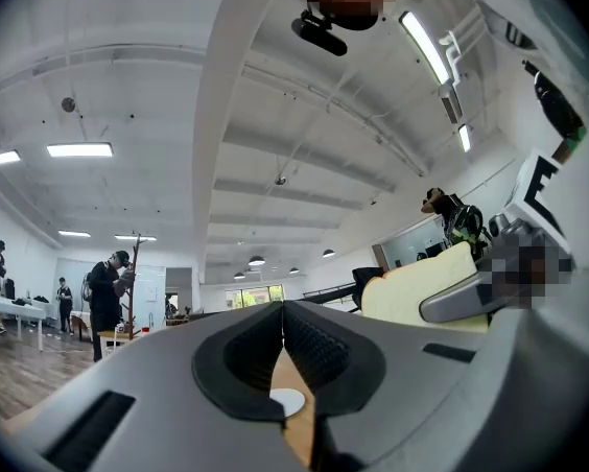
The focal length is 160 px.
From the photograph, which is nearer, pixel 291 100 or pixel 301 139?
pixel 291 100

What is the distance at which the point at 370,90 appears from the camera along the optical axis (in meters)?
1.87

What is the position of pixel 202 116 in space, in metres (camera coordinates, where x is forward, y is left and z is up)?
(0.775, 0.598, 0.786)

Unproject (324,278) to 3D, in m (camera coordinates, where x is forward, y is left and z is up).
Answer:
(7.006, -1.349, -1.914)

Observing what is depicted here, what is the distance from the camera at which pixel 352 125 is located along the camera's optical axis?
2.49 meters

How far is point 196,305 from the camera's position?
4.94 meters

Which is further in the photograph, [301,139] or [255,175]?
[255,175]

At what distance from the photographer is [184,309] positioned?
443.9cm

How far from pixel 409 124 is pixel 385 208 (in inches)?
150.60

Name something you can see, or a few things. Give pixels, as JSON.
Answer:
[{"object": "bread", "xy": [421, 290]}, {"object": "plate", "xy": [287, 404]}]

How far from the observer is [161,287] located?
416.6 cm

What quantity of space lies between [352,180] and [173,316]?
643.5cm

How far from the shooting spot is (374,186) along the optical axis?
15.468 feet

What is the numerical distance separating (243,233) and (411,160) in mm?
6180

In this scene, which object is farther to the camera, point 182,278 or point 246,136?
point 182,278

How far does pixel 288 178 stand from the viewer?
12.406ft

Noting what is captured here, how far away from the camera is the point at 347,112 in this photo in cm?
211.0

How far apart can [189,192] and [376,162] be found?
200.60 inches
